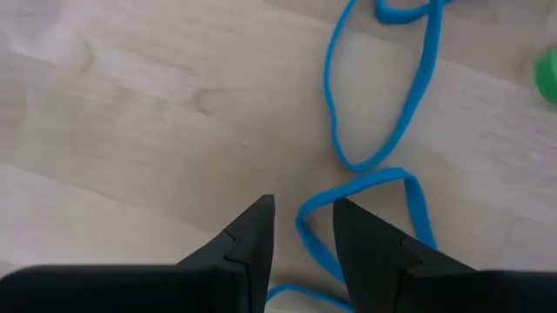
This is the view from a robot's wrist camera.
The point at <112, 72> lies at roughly 11 cm from the camera.
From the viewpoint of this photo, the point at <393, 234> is 7 cm away.
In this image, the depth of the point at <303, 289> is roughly 12 cm.
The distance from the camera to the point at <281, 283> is 12 cm.
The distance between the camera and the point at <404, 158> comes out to 11 cm.
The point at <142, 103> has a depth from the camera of 11 cm.
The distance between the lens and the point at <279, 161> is 11 cm.
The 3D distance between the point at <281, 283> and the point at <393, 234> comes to 6 cm.
